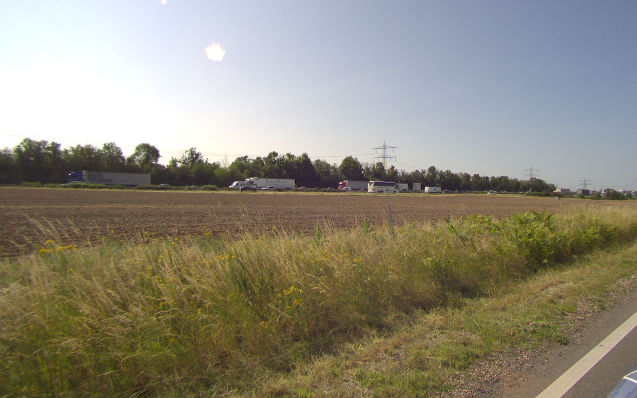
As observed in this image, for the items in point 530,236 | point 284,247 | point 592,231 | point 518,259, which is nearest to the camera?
point 284,247

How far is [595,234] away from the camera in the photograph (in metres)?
11.2

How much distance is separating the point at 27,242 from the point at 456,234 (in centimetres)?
928

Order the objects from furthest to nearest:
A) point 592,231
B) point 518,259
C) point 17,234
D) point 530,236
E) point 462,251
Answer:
point 592,231, point 17,234, point 530,236, point 518,259, point 462,251

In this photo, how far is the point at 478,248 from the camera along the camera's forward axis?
732 centimetres

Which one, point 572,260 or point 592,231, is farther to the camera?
point 592,231

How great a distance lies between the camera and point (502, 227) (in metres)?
9.92

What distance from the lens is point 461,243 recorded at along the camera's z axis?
7.95 m

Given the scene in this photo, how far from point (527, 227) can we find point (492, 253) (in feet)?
7.17

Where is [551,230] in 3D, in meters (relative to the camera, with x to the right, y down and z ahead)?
(5.77, 0.73, 9.14)

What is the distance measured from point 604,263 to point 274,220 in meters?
10.6

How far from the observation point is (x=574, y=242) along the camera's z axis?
394 inches

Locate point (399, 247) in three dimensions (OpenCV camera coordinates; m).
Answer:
(1.46, 0.83, 6.77)

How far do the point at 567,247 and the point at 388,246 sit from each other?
20.3 feet

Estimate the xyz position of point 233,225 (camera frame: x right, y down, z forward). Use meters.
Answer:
(-2.82, 0.85, 12.65)

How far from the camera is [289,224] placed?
13.8 meters

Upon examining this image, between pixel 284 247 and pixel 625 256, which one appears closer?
pixel 284 247

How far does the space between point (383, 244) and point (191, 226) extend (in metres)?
7.13

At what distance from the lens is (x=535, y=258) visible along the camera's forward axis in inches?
344

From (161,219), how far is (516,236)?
11.5m

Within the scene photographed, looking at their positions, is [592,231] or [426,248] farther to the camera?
[592,231]

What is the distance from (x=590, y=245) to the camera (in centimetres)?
1049

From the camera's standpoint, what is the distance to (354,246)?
7.32m
